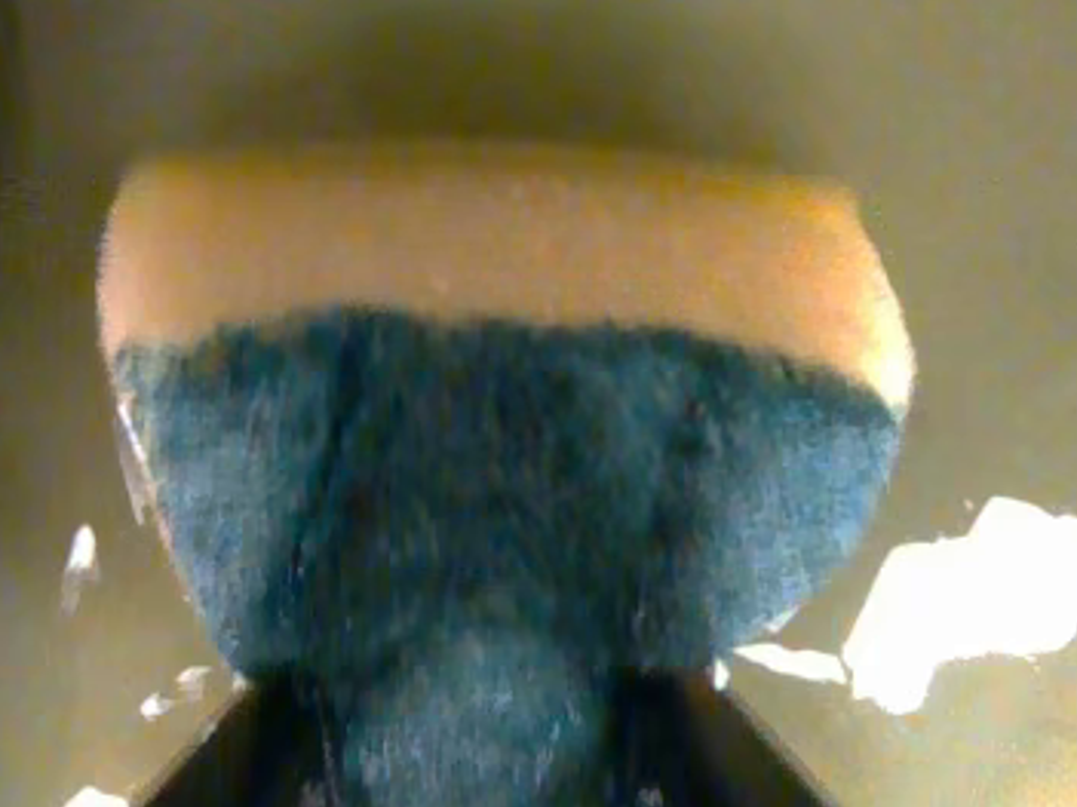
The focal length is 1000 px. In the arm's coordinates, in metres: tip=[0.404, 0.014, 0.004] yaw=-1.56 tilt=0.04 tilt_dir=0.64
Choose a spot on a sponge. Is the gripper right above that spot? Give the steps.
Sponge: pixel (510, 369)
Going straight down, the gripper lands at: (481, 689)
Offset right in the picture ≈ 0.002 m
Offset up in the picture ≈ 0.041 m
Picture right, in the arm's axes = (cos(yaw), sin(yaw)) = (cos(-1.56), sin(-1.56)) = (0.011, -1.000)
Picture up, in the arm's axes = (-sin(yaw), cos(yaw)) = (1.000, 0.011)
Move = offset right × picture right + offset up × picture up = 0.002 × (0.011, -1.000) + 0.041 × (1.000, 0.011) = (0.041, -0.002) m
New position = tip + move = (0.404, 0.014) + (0.041, -0.002) = (0.445, 0.012) m
Distance to move = √(0.041² + (-0.002)²) = 0.041 m
Lined up (within 0.02 m)? 0.041 ≥ 0.02, so no
